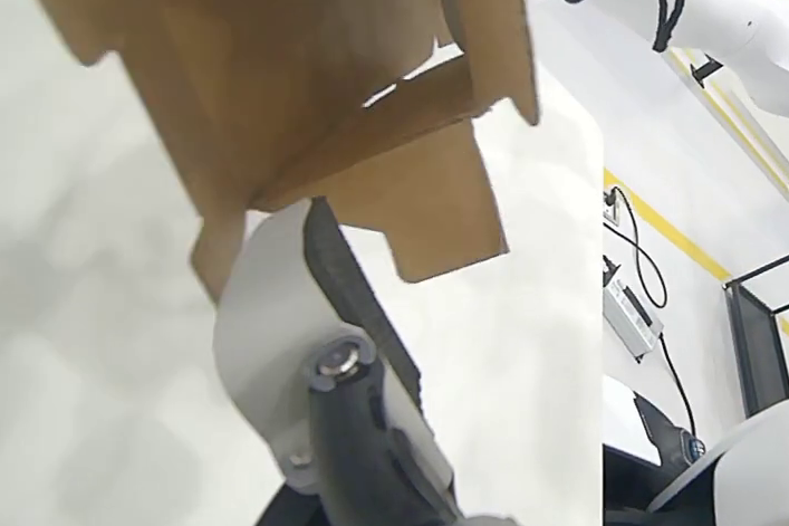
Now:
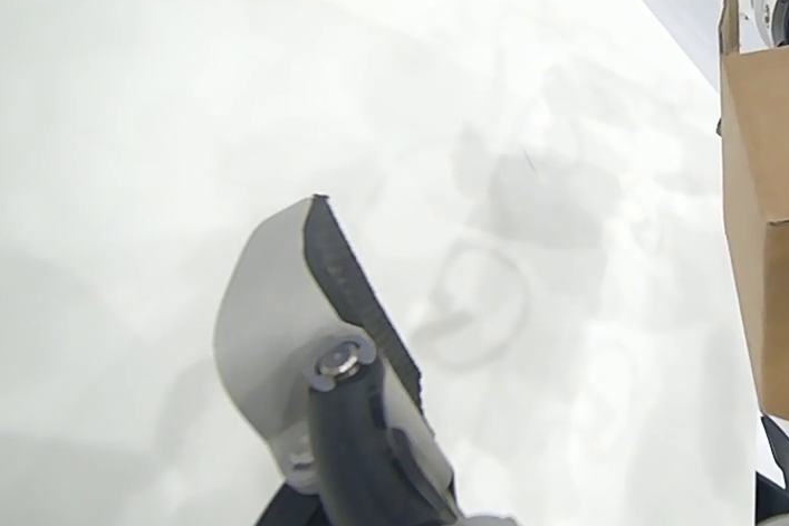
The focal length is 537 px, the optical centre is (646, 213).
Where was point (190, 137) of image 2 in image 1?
out of view
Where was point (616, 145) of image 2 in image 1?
hidden
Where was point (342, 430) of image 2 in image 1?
on the gripper
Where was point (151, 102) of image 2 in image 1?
out of view
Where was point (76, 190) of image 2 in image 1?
out of view
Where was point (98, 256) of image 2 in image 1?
out of view
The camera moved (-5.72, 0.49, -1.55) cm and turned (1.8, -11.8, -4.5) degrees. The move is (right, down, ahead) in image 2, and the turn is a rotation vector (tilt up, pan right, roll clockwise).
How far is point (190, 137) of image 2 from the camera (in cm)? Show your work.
Same point in image 1: out of view, so can't triangulate
Estimated depth ≈ 22.8 cm
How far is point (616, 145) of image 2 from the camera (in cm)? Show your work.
Same point in image 1: hidden, so can't triangulate
Estimated depth ≈ 48.6 cm
